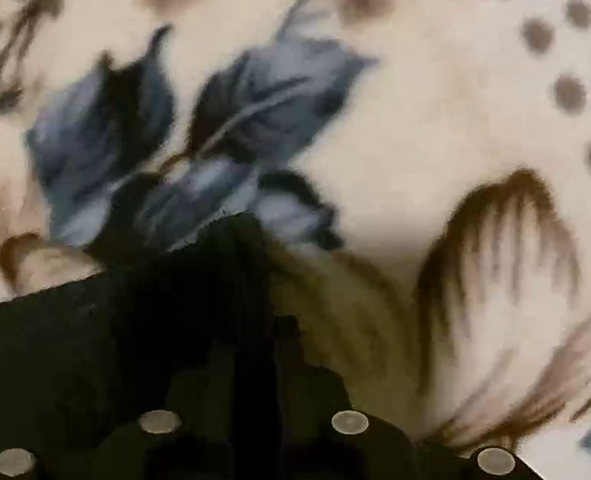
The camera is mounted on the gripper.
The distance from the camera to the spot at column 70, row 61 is 145 millimetres.
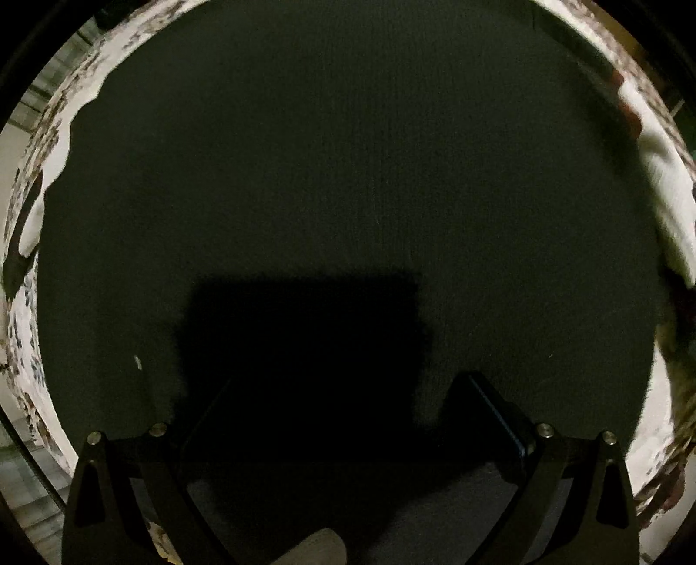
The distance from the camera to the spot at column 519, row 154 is 148 millimetres.
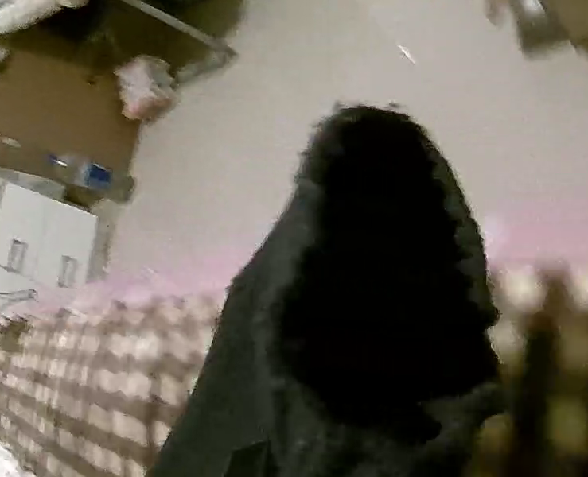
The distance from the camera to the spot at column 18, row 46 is 1374 millimetres.
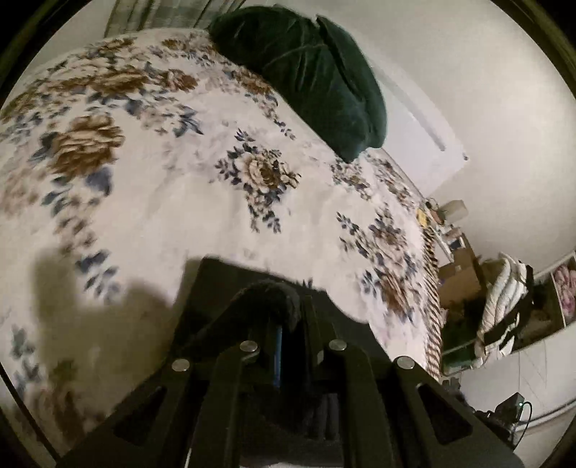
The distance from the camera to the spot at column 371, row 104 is 743 millimetres.
